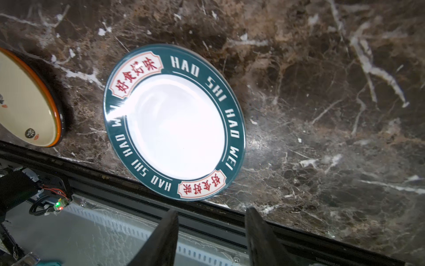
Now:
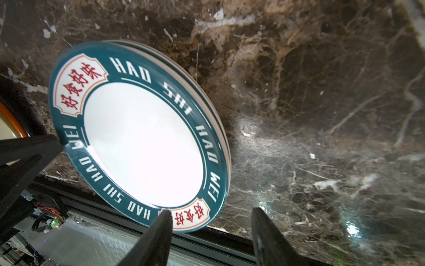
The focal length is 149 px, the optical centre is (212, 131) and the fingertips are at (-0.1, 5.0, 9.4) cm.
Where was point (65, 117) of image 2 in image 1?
[114, 98]
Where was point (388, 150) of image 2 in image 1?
[348, 137]
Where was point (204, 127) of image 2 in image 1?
[233, 110]
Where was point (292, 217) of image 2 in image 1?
[282, 191]
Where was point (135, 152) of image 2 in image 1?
[165, 131]
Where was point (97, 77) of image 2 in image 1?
[153, 69]
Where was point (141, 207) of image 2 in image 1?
[163, 181]
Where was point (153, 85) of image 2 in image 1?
[198, 78]
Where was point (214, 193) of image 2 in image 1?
[231, 163]
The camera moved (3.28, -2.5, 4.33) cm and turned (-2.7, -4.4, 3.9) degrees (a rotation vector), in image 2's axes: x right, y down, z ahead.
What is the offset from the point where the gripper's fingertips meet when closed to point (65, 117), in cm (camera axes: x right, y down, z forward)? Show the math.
In image 1: (114, 98)
Lens distortion: small
Corrected for the turn = (114, 98) rotated by (2.7, 4.4, -3.9) degrees = (127, 98)
Parallax in x = 127 - 65 = 62 px
Pixels from centre = 127 - 212 = -85 px
Depth = (focal length × move right - pixels from centre × move ahead) / parallax = (149 × 3.28 - (-85) × 4.33) / 62 = (488.72 - (-368.05)) / 62 = 856.77 / 62 = 13.8 cm
Right of the camera = (x - centre x) × depth / focal length = (65 - 212) × 13.8 / 149 = -13.6 cm
Down from the camera = (y - centre y) × depth / focal length = (117 - 131) × 13.8 / 149 = -1.3 cm
From the fingertips = (right, down, depth) - fingertips = (-13.6, -1.3, 13.8) - (-0.1, 5.0, 9.4) = (-13.5, -6.3, 4.4) cm
Is that point where the fingertips would close? no
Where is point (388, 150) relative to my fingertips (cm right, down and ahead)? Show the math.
In image 1: (348, 137)
Lens distortion: small
Corrected for the turn = (348, 137) rotated by (2.7, 4.4, -3.9) degrees = (371, 120)
Parallax in y = 120 - 150 = -30 px
Pixels from centre = 120 - 131 = -11 px
Depth = (focal length × move down - pixels from centre × move ahead) / parallax = (149 × (-2.5) - (-11) × 4.33) / (-30) = (-372.5 - (-47.63)) / (-30) = -324.87 / (-30) = 10.8 cm
Right of the camera = (x - centre x) × depth / focal length = (388 - 212) × 10.8 / 149 = 12.8 cm
Down from the camera = (y - centre y) × depth / focal length = (150 - 131) × 10.8 / 149 = 1.4 cm
From the fingertips = (right, down, depth) - fingertips = (12.8, 1.4, 10.8) - (-0.1, 5.0, 9.4) = (12.9, -3.6, 1.4) cm
Is that point where the fingertips would close? no
